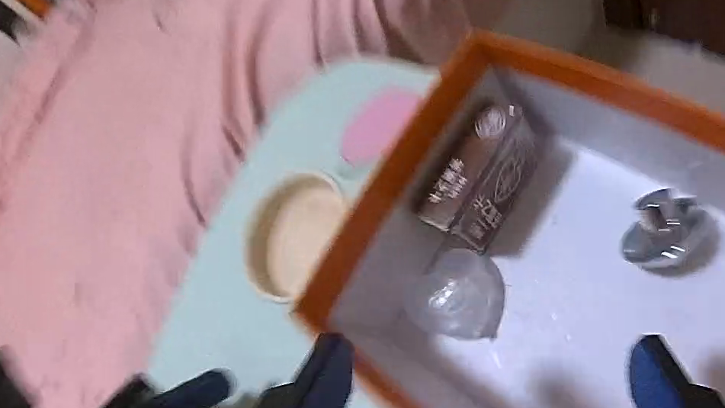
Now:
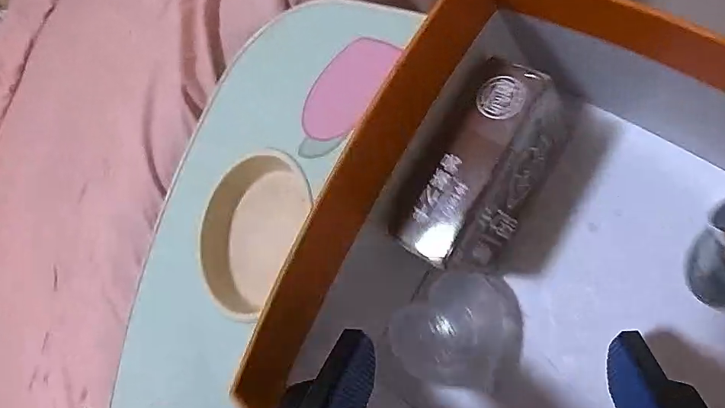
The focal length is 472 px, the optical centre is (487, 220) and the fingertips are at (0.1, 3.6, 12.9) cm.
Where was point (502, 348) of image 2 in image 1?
[488, 311]
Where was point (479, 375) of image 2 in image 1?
[470, 330]
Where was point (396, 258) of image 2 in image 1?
[417, 229]
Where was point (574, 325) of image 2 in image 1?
[544, 292]
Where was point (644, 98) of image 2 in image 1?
[597, 130]
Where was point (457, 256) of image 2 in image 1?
[458, 229]
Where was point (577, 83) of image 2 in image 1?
[547, 122]
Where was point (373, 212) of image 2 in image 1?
[399, 199]
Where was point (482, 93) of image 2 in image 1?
[478, 119]
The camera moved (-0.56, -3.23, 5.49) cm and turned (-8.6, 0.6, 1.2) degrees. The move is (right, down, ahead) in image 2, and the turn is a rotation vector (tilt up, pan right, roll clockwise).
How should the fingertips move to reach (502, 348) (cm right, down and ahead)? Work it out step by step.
In image 1: (488, 311)
Lens distortion: small
Without the rotation = (488, 311) rotated by (8.6, -0.6, -1.2) degrees = (484, 239)
Disparity in y = 239 - 348 = -109 px
Pixels from centre = 239 - 220 = 19 px
Depth = (focal length × move down - pixels from centre × move ahead) / disparity = (472 × (-3.23) - 19 × 5.49) / (-109) = (-1524.56 - 104.31) / (-109) = -1628.87 / (-109) = 14.9 cm
Right of the camera ≈ 0.5 cm
Down from the camera ≈ 4.2 cm
Offset = (right, down, depth) - fingertips = (0.5, 4.2, 14.9) - (0.1, 3.6, 12.9) = (0.4, 0.6, 2.0) cm
Would closing now pinch that exact spot? no
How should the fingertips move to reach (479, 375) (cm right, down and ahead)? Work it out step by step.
In image 1: (470, 330)
Lens distortion: small
Without the rotation = (470, 330) rotated by (8.6, -0.6, -1.2) degrees = (467, 258)
Disparity in y = 258 - 375 = -117 px
Pixels from centre = 258 - 220 = 38 px
Depth = (focal length × move down - pixels from centre × move ahead) / disparity = (472 × (-3.23) - 38 × 5.49) / (-117) = (-1524.56 - 208.62) / (-117) = -1733.18 / (-117) = 14.8 cm
Right of the camera ≈ -0.3 cm
Down from the camera ≈ 5.1 cm
Offset = (right, down, depth) - fingertips = (-0.3, 5.1, 14.8) - (0.1, 3.6, 12.9) = (-0.4, 1.5, 1.9) cm
Would closing now pinch that exact spot? no
